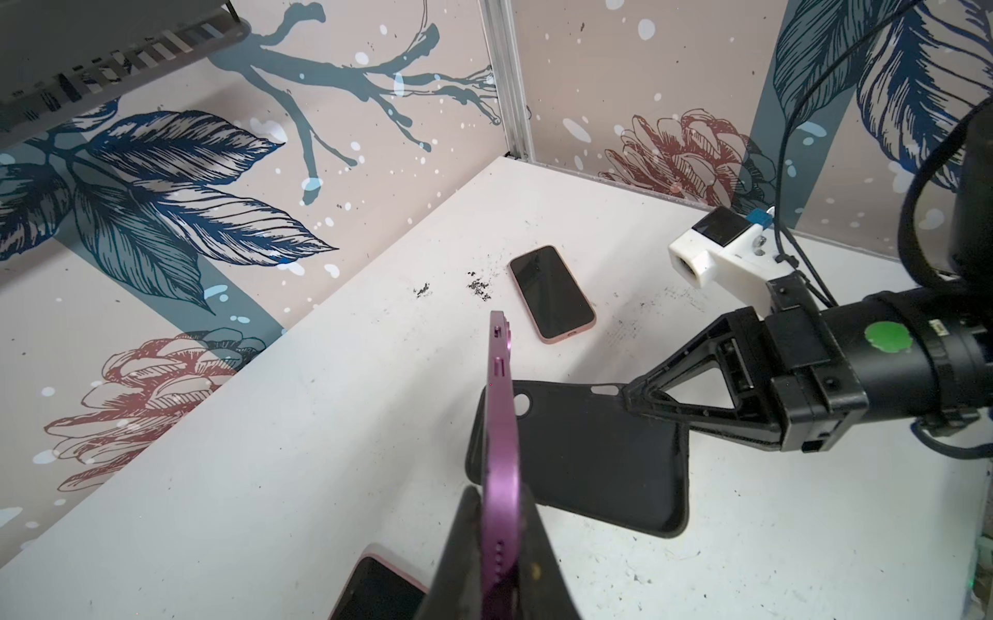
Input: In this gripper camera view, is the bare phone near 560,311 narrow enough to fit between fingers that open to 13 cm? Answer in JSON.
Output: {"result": true}
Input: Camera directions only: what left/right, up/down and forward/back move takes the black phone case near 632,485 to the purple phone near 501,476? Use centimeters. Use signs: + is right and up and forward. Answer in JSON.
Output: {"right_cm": -8.2, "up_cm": 7.0, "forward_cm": -14.0}
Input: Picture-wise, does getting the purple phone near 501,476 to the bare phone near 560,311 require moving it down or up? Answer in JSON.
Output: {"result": "up"}
